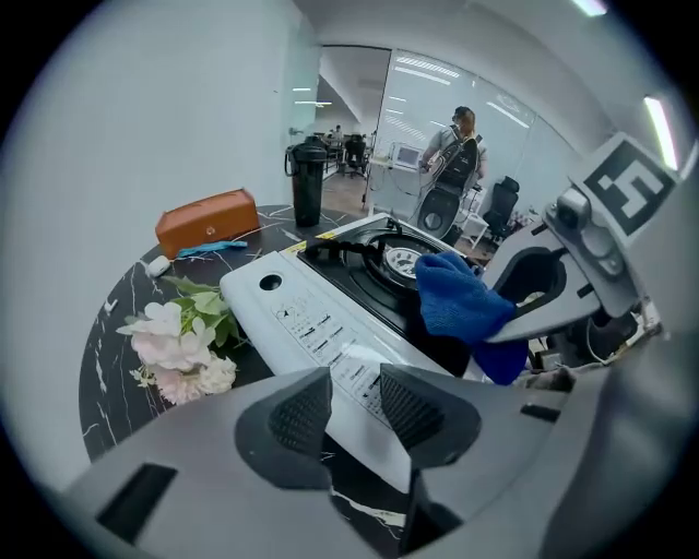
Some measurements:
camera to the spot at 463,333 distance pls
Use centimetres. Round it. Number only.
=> 11
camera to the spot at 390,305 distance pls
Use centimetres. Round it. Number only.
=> 16
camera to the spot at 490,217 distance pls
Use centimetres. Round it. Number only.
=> 206
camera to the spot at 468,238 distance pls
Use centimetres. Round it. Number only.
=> 226
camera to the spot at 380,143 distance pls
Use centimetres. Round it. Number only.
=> 187
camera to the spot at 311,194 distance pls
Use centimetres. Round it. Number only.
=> 37
